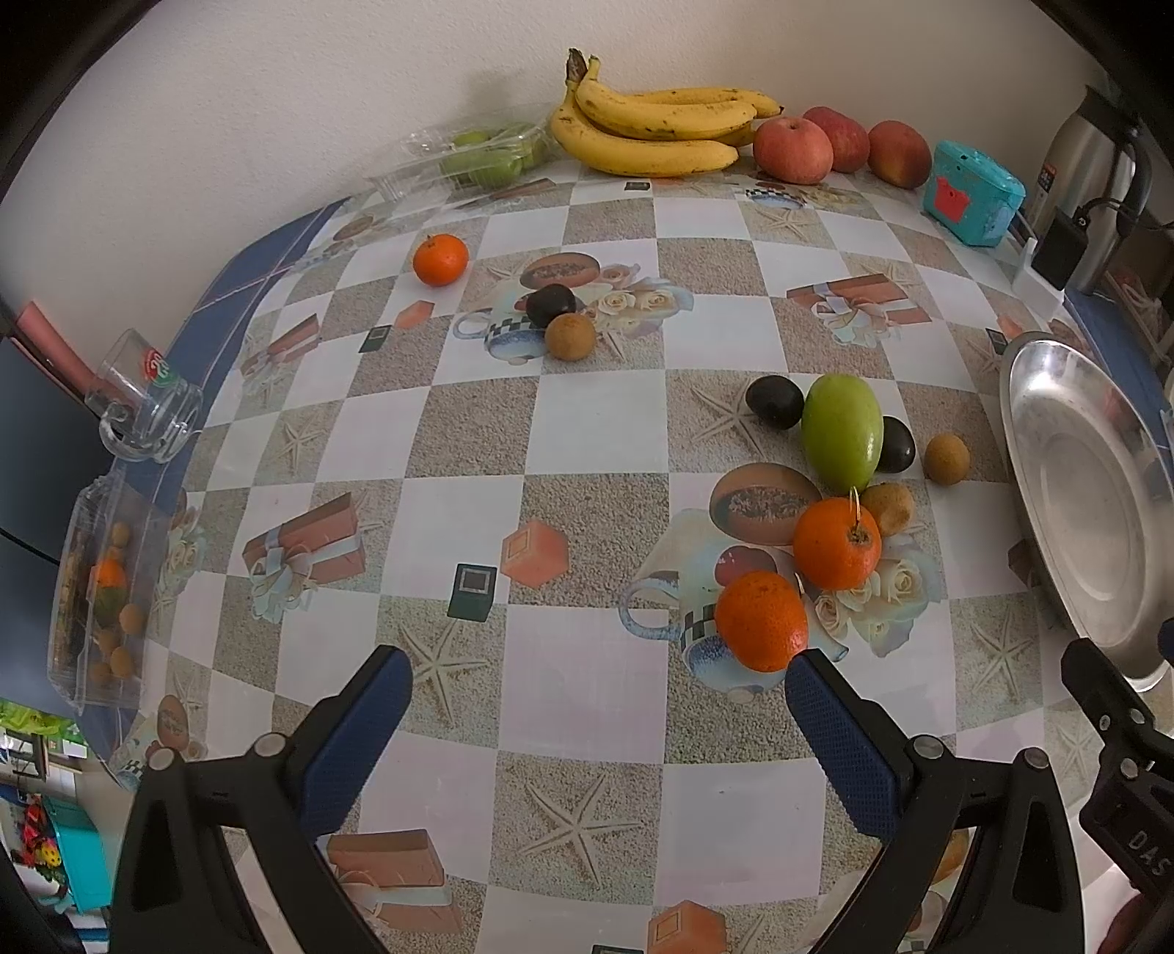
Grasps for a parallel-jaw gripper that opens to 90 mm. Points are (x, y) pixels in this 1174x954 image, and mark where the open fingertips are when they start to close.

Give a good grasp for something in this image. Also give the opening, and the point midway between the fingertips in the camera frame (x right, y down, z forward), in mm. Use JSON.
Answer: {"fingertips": [[783, 500], [872, 607]], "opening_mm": 59, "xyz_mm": [96, 15, 166]}

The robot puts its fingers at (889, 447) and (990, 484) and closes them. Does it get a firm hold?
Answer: No

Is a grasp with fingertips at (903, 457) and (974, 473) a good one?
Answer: No

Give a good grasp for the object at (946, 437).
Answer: [[911, 430], [969, 502]]

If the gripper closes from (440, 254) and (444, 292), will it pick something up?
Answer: Yes

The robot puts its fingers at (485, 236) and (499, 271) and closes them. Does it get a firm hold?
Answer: No

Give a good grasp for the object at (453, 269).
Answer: [[405, 274], [496, 250]]

